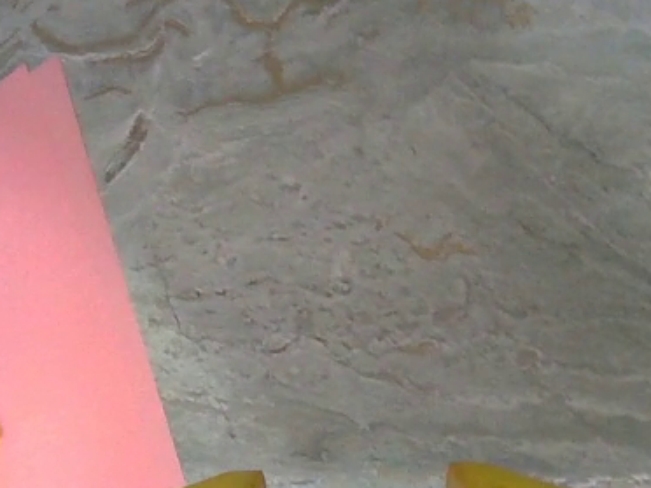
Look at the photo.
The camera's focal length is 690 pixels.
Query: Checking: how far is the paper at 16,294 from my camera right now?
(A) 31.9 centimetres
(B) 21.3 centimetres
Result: (B) 21.3 centimetres
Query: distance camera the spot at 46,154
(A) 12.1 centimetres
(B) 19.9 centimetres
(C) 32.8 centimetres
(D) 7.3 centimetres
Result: (B) 19.9 centimetres
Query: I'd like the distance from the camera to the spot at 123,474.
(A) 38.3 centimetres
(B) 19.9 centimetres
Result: (B) 19.9 centimetres
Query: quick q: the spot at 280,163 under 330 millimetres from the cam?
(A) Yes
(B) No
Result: (A) Yes
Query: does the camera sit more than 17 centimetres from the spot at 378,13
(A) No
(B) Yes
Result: (A) No
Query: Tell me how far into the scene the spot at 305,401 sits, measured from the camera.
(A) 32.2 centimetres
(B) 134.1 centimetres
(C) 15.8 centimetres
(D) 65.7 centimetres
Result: (C) 15.8 centimetres
